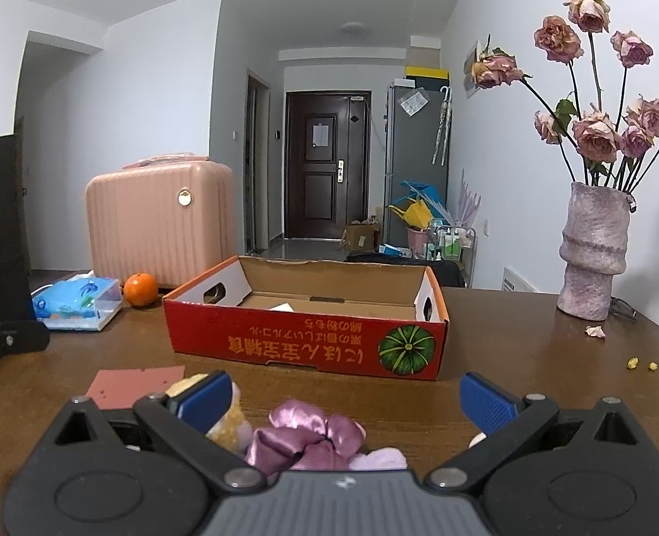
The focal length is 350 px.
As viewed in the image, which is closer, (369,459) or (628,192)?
(369,459)

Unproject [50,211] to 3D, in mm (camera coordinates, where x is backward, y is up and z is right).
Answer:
(-3008, 706, -3165)

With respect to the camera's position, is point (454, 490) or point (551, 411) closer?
point (454, 490)

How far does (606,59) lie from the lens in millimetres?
593

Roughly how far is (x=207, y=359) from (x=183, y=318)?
58 millimetres

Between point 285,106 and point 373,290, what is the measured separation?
4.714 m

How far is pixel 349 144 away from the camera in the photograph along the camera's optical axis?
4661 millimetres

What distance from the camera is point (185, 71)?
8.229ft

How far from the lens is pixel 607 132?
32.2 centimetres

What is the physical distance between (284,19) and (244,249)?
2621 mm

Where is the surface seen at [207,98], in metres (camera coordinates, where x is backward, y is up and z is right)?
(-2.562, 1.420, -1.018)

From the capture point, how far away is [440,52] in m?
3.138

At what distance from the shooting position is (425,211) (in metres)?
2.646

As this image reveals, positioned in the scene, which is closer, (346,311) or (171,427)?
(171,427)

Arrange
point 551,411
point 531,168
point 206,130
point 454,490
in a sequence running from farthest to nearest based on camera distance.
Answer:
point 206,130, point 531,168, point 551,411, point 454,490

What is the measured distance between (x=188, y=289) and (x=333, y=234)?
459.8 centimetres

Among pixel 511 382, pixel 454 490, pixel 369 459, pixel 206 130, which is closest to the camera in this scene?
pixel 454 490

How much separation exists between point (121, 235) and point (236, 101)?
299.2 cm

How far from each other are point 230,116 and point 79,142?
165.5cm

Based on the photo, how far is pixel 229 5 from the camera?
2.473 meters

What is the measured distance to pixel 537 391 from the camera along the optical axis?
32.5 centimetres

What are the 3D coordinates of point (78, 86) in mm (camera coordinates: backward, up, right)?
(-2614, 1949, -2654)

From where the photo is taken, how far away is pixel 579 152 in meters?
0.393
